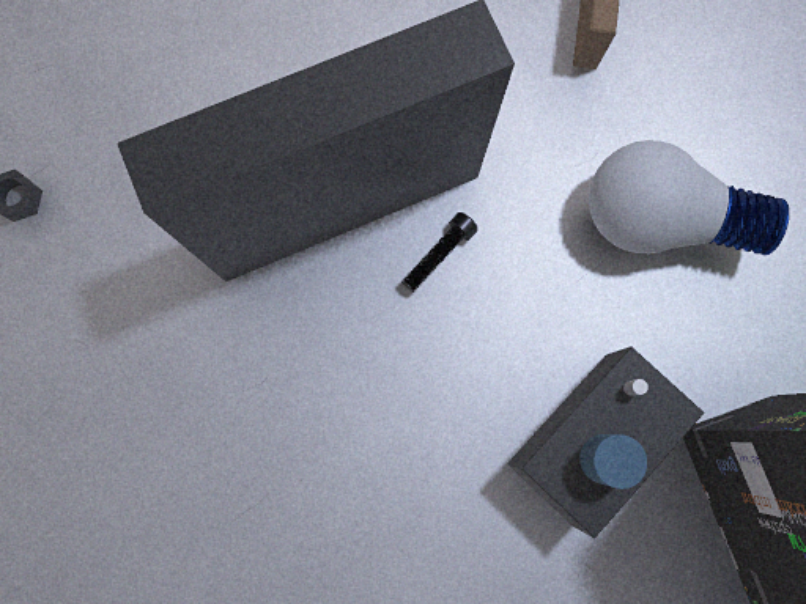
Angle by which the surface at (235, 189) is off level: 90 deg
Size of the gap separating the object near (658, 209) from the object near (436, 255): 4.9 cm
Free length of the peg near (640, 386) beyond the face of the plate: 1.1 cm
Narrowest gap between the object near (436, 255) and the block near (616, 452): 7.9 cm
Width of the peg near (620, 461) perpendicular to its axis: 1.9 cm
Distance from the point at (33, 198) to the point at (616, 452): 27.2 cm
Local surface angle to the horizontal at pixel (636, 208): 39 deg
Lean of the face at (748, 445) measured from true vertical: 0 deg
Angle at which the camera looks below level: 81 deg
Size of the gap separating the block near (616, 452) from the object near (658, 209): 4.3 cm
